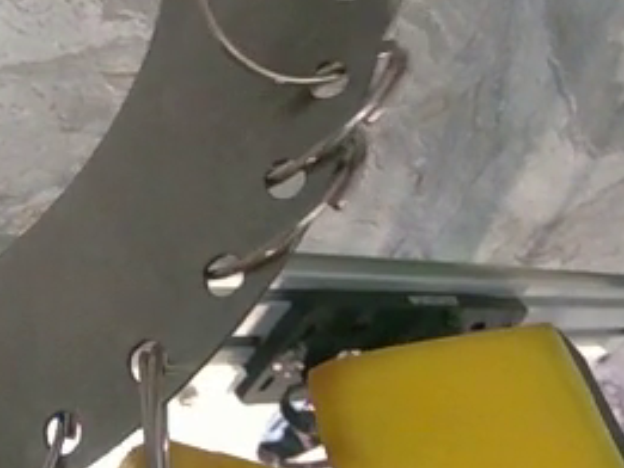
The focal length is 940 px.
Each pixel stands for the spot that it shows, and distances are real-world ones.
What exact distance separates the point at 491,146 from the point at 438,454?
0.332 metres

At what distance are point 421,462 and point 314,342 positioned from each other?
343mm

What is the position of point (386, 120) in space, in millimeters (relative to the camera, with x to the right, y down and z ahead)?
(27, -43, 365)

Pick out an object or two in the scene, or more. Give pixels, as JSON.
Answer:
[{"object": "keyring", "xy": [158, 430]}]

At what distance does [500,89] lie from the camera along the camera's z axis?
395 millimetres

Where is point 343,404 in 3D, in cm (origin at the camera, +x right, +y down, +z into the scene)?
(0.3, 1.9, 10.9)

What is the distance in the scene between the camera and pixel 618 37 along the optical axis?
1.375ft

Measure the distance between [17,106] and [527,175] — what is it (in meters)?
0.280

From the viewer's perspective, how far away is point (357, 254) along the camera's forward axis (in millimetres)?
428

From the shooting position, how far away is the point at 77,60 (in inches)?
9.99

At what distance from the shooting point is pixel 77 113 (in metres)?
0.268

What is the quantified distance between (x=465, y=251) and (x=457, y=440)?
0.384 metres

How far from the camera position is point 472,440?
4.30 inches

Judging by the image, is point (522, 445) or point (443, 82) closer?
point (522, 445)

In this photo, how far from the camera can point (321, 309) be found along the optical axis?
434 millimetres

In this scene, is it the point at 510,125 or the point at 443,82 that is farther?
the point at 510,125

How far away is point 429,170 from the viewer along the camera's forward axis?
16.14 inches
